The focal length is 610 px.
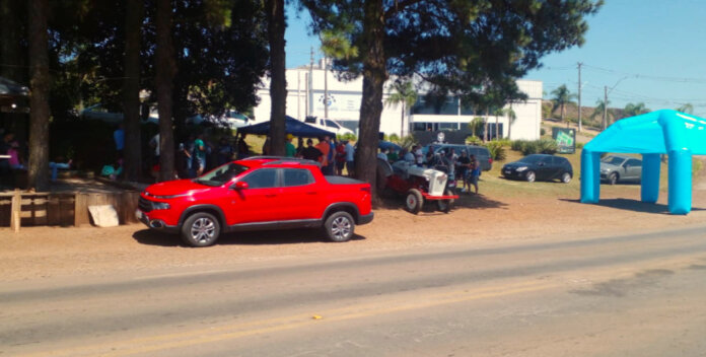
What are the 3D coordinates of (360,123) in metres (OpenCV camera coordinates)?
(0.24, -1.71, 18.78)

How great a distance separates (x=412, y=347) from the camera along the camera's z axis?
6102mm

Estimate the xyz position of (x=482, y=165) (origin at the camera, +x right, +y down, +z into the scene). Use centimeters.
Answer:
(676, -66, 3166)

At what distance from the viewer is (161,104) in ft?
51.0

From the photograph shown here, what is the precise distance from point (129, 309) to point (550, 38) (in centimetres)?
1565

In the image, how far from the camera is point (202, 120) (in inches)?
1017

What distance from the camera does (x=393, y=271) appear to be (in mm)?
10219

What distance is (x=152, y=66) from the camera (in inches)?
915

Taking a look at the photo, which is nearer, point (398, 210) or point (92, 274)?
point (92, 274)

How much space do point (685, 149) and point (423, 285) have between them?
14.7 m

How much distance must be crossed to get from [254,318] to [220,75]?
18291 millimetres

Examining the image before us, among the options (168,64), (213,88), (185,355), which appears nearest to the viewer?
(185,355)

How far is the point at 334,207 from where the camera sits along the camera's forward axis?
13328mm

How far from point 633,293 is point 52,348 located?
754 cm

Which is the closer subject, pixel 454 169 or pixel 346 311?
pixel 346 311

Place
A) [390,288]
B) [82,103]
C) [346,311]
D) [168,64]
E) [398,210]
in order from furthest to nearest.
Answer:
[82,103] → [398,210] → [168,64] → [390,288] → [346,311]

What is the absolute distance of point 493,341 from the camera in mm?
6359

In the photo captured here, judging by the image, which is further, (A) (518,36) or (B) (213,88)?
(B) (213,88)

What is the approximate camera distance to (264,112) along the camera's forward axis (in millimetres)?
59938

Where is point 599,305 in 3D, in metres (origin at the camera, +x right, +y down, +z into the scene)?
(3.27, 1.68, 8.01)

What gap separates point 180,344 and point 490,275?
5656mm

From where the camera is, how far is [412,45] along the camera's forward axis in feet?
66.6

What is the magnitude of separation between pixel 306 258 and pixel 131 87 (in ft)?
30.7
